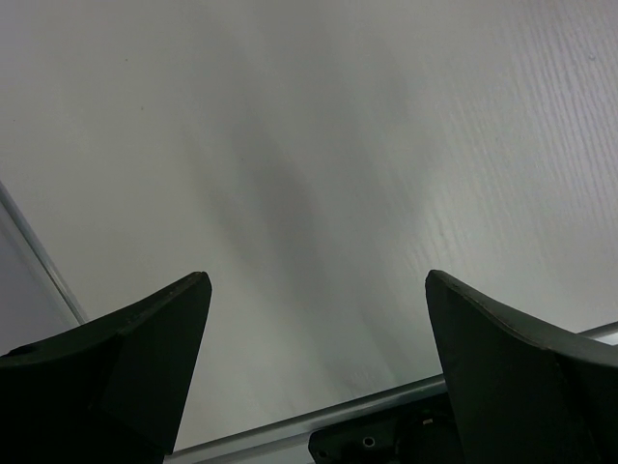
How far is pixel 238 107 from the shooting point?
244 millimetres

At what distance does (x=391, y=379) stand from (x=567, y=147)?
0.643 ft

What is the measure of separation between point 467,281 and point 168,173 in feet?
0.720

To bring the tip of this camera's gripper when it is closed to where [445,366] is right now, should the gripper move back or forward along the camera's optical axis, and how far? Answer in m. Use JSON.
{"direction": "back", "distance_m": 0.022}

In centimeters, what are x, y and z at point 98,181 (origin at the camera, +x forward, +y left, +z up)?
(27.3, 15.8, 3.7)

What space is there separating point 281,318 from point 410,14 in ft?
0.712

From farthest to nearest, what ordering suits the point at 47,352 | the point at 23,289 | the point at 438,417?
the point at 23,289 > the point at 438,417 > the point at 47,352

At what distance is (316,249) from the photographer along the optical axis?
10.38 inches

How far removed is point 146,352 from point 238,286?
18.4 cm

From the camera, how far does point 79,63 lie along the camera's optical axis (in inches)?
9.86

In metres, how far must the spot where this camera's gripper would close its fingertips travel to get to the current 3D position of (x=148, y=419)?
0.074

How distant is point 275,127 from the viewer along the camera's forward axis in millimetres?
244

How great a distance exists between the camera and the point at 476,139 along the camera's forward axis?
9.02 inches

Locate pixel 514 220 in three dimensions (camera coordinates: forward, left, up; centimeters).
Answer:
(23.9, -12.8, 0.7)

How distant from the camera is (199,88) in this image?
0.244m

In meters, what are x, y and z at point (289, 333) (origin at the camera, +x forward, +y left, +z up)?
(0.285, 0.019, -0.076)

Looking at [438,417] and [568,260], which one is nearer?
[568,260]

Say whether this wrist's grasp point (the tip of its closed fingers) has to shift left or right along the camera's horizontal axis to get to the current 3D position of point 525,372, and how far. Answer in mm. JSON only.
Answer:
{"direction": "right", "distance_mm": 42}

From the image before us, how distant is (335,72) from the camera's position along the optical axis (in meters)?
0.230

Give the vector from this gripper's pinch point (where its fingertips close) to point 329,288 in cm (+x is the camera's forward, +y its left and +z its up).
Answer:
(12.1, -1.0, -2.1)

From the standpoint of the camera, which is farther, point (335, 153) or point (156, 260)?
point (156, 260)

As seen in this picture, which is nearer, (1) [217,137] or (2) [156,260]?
(1) [217,137]

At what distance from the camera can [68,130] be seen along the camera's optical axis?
26.5 cm

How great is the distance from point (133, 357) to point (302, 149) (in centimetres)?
18.0

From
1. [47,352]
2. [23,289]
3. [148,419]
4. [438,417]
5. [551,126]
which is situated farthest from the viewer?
[23,289]

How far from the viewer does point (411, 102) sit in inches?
9.00

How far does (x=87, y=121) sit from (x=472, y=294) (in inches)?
10.70
